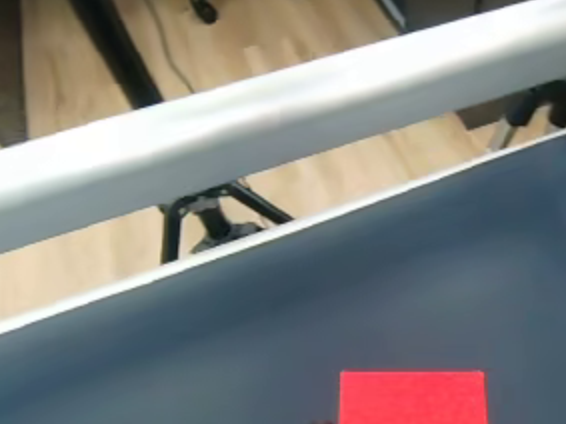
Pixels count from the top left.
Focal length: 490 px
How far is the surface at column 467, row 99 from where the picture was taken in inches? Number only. 9.6
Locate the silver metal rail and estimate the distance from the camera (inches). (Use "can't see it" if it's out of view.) column 429, row 67, 9.1 in
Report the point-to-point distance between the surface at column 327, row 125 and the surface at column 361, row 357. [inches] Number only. 4.5
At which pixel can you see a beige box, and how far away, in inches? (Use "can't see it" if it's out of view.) can't see it
